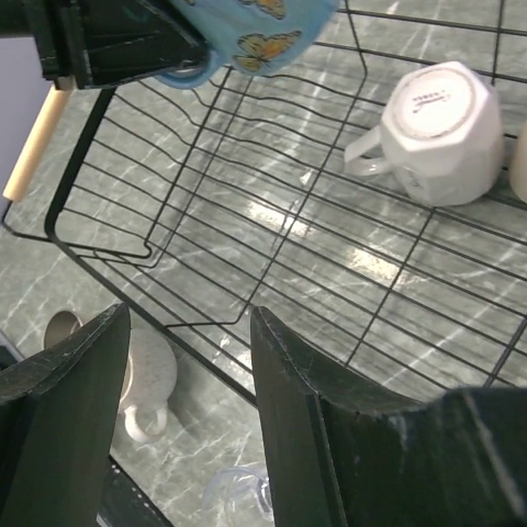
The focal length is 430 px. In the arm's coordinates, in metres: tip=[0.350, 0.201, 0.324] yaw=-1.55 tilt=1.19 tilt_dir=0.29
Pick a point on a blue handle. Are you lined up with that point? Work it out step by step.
Blue handle: pixel (186, 81)
Going straight down, the gripper lands at: (381, 346)
Error right in the image ≈ -0.066 m
Error up in the image ≈ 0.171 m
Image right, in the arm's axes = (cos(yaw), sin(yaw)) = (cos(-1.55), sin(-1.55)) = (0.021, -1.000)
Image up, in the arm's axes = (-sin(yaw), cos(yaw)) = (1.000, 0.021)
Move = error right · image right + error up · image up = -0.066 · (0.021, -1.000) + 0.171 · (1.000, 0.021) = (0.170, 0.070) m
Target = tip + move = (0.350, 0.201) + (0.170, 0.070) = (0.520, 0.271) m
Length of the move = √(0.170² + 0.070²) = 0.184 m
Lined up (within 0.02 m)? 0.184 ≥ 0.02, so no
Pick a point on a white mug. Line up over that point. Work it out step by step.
White mug: pixel (439, 136)
Going straight down, the gripper lands at: (381, 346)
Error right in the image ≈ 0.076 m
Error up in the image ≈ 0.125 m
Image right, in the arm's axes = (cos(yaw), sin(yaw)) = (cos(-1.55), sin(-1.55)) = (0.021, -1.000)
Image up, in the arm's axes = (-sin(yaw), cos(yaw)) = (1.000, 0.021)
Move = error right · image right + error up · image up = 0.076 · (0.021, -1.000) + 0.125 · (1.000, 0.021) = (0.127, -0.073) m
Target = tip + move = (0.350, 0.201) + (0.127, -0.073) = (0.477, 0.128) m
Length of the move = √(0.127² + (-0.073)²) = 0.146 m
Lined up before the move (within 0.02 m)? 0.146 ≥ 0.02, so no
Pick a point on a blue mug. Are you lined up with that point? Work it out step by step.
Blue mug: pixel (254, 35)
Going straight down, the gripper lands at: (381, 346)
Error right in the image ≈ -0.006 m
Error up in the image ≈ 0.169 m
Image right, in the arm's axes = (cos(yaw), sin(yaw)) = (cos(-1.55), sin(-1.55)) = (0.021, -1.000)
Image up, in the arm's axes = (-sin(yaw), cos(yaw)) = (1.000, 0.021)
Move = error right · image right + error up · image up = -0.006 · (0.021, -1.000) + 0.169 · (1.000, 0.021) = (0.169, 0.010) m
Target = tip + move = (0.350, 0.201) + (0.169, 0.010) = (0.519, 0.211) m
Length of the move = √(0.169² + 0.010²) = 0.169 m
Lined up (within 0.02 m)? 0.169 ≥ 0.02, so no
